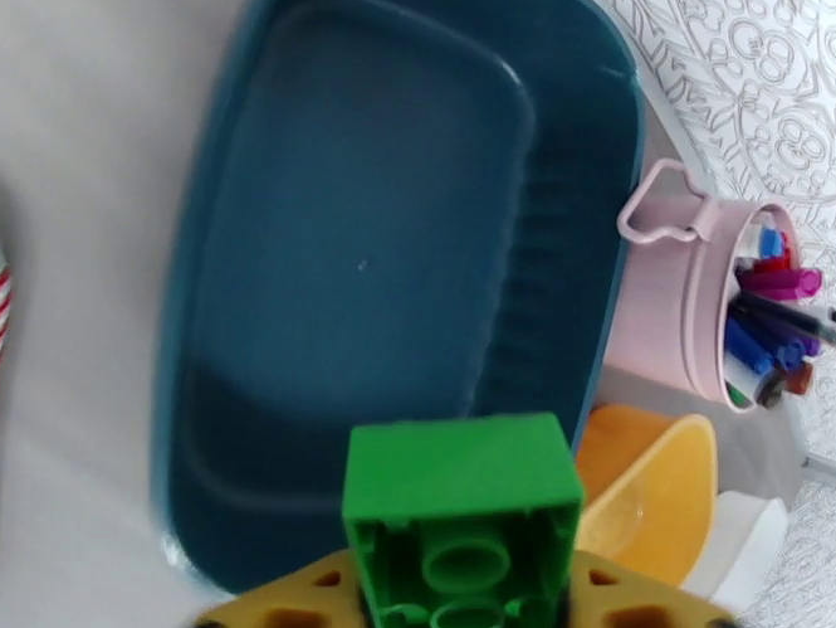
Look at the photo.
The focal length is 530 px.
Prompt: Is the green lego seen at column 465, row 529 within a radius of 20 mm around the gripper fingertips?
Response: no

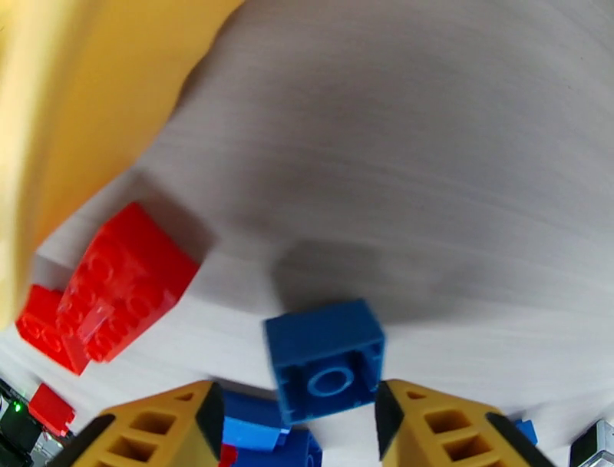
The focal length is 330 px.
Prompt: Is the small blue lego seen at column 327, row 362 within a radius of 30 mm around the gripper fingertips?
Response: yes

